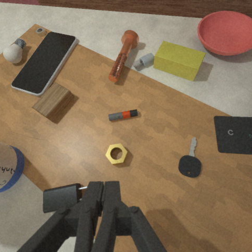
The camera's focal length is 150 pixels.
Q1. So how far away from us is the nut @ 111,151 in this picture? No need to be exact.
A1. The distance from the camera to the nut @ 111,151 comes out to 8 in.

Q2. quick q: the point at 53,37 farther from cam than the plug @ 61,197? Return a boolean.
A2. True

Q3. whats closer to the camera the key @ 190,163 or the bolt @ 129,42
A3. Of the key @ 190,163 and the bolt @ 129,42, nearest the camera position is the key.

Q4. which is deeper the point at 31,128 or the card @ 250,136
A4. Between the point at 31,128 and the card @ 250,136, the object deeper in the scene is the point at 31,128.

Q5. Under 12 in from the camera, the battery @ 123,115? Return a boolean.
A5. True

